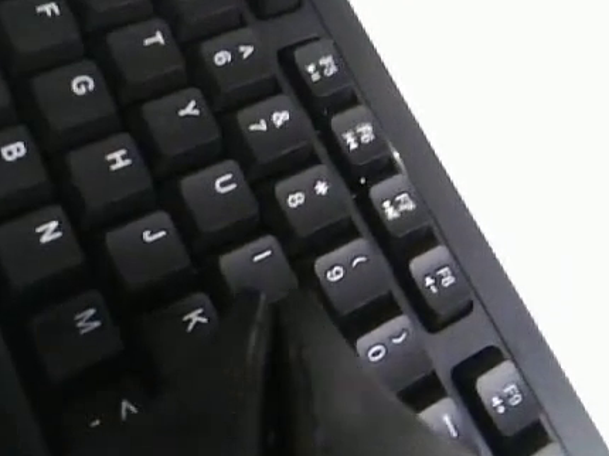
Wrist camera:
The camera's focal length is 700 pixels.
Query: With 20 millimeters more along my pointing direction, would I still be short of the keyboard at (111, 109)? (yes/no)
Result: Yes
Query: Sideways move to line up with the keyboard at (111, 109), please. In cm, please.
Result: In the left-right direction, the keyboard at (111, 109) is displaced from the claw by 3 centimeters to the left.
